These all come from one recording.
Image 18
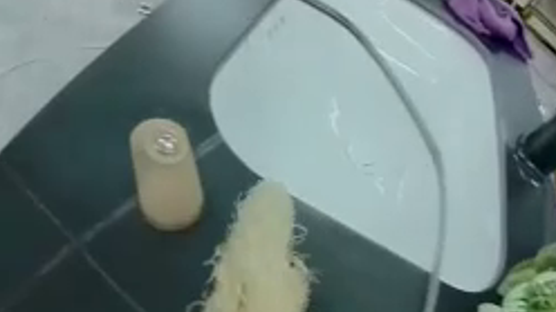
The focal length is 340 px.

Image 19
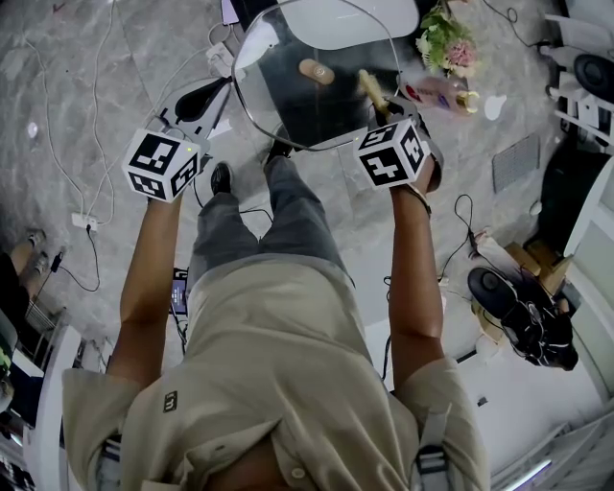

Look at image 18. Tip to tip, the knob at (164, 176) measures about 68 mm.
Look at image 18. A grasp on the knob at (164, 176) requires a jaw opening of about 36 mm.
